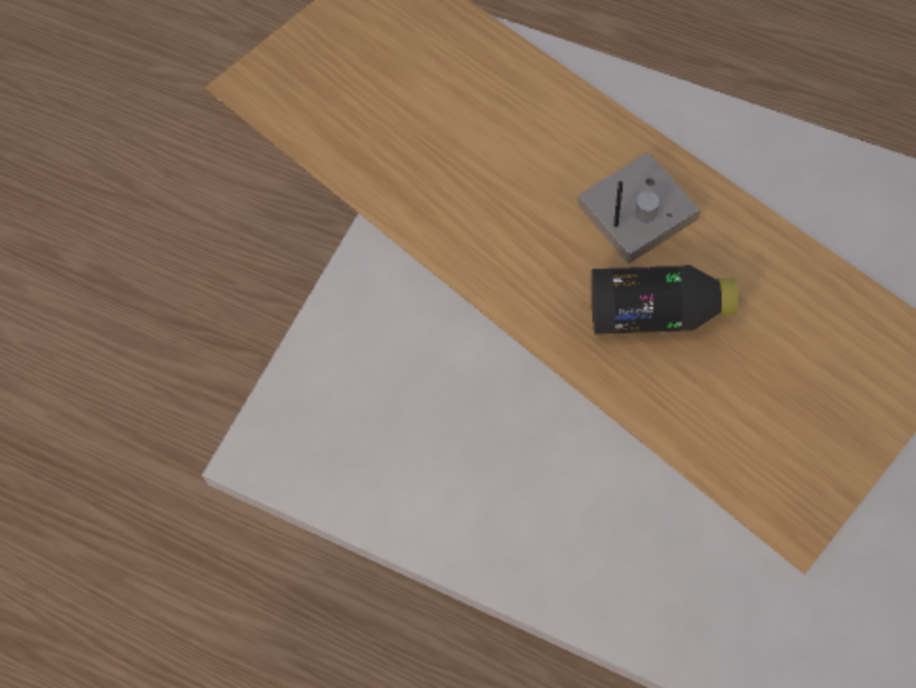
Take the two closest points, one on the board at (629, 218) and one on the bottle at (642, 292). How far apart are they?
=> 22 millimetres
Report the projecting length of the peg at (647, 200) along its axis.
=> 20 millimetres
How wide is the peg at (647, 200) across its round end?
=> 19 millimetres
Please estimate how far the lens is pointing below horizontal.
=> 65°
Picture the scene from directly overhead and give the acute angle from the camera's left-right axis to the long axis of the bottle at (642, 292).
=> 1°
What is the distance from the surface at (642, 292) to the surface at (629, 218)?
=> 95 millimetres
